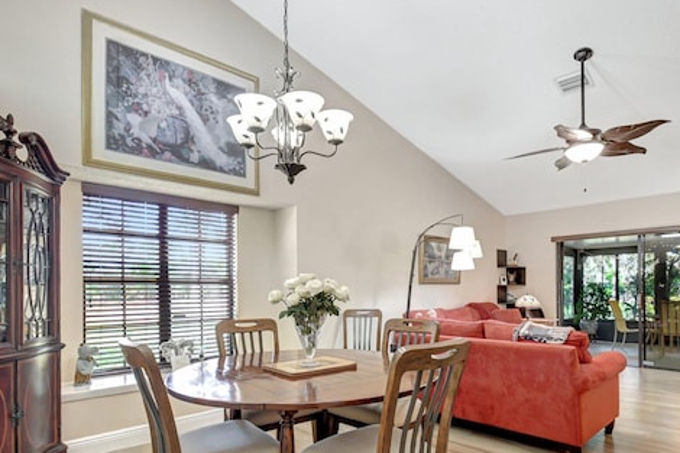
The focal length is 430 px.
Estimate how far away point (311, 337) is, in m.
2.402
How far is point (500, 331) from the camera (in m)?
3.410
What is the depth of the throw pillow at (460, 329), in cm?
363.4
